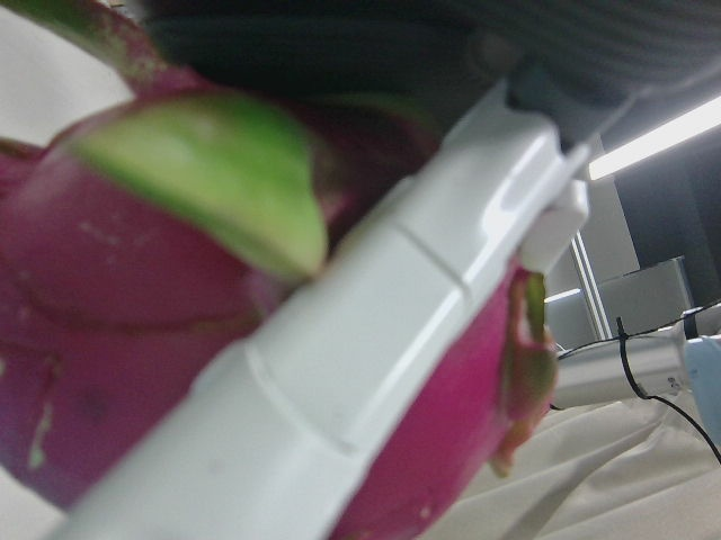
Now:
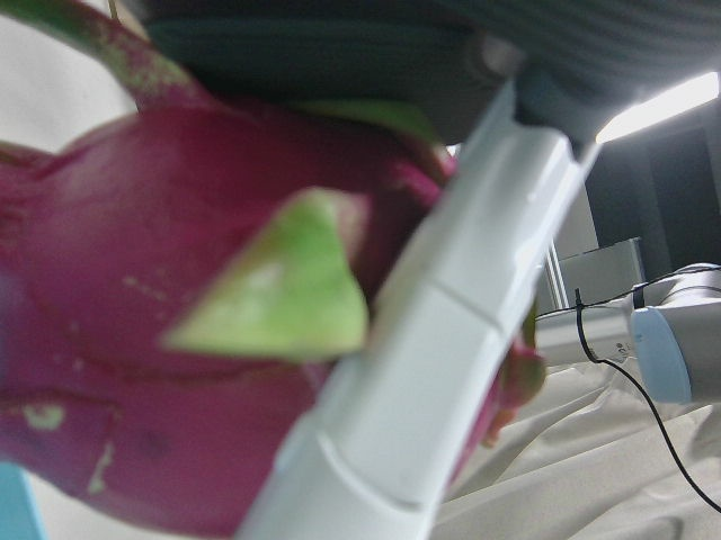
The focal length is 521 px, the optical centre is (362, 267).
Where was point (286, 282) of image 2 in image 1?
moved
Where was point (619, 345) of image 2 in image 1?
[670, 380]
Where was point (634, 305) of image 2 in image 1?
[686, 335]
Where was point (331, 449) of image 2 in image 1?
moved
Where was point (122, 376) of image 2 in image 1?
moved
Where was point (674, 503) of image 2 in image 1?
out of view
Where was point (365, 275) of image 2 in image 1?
moved
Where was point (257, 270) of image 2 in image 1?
moved
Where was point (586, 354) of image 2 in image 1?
[633, 390]
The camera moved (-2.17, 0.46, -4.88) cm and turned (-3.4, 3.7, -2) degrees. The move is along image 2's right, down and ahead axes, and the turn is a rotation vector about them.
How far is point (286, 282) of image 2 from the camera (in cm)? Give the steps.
In image 1: it moved, so can't triangulate
Depth by eye ≈ 6.9 cm
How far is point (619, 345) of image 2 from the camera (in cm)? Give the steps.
In image 1: (670, 380)
Lens distortion: small
Corrected for the turn = (670, 380) rotated by (3.4, -3.7, 2) degrees = (620, 354)
Parallax in y = 354 - 345 = 9 px, too small to triangulate
Depth by eye ≈ 75.6 cm
